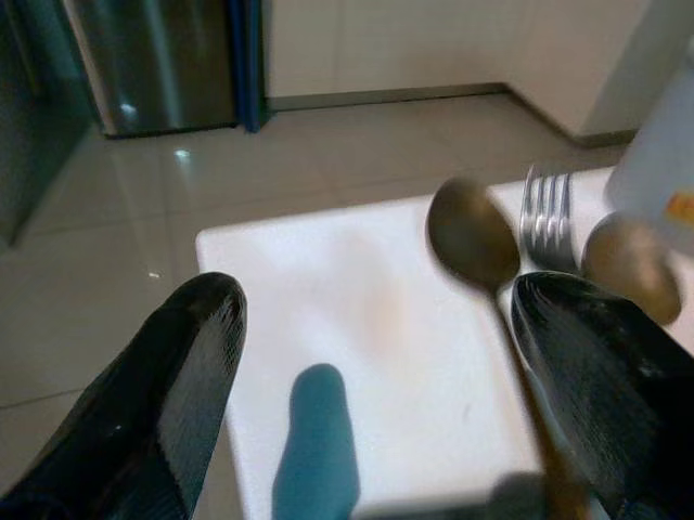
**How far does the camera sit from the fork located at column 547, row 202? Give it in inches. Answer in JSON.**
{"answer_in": 9.0}

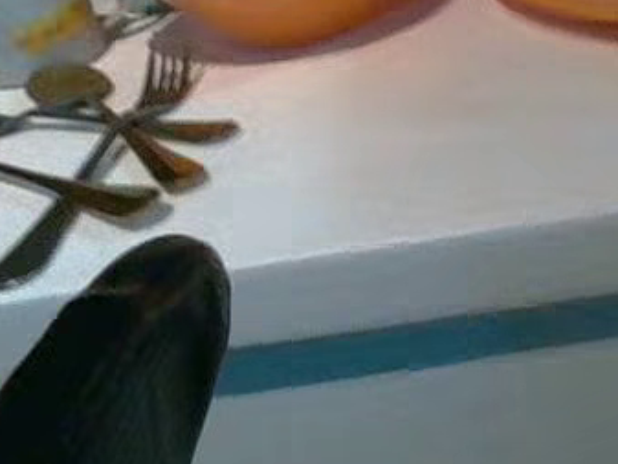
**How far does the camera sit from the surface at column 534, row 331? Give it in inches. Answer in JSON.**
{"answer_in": 10.4}

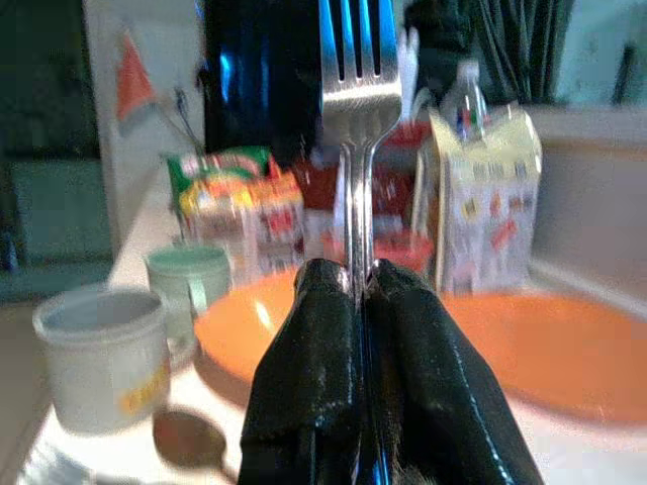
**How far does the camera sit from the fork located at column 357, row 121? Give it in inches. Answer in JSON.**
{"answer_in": 4.7}

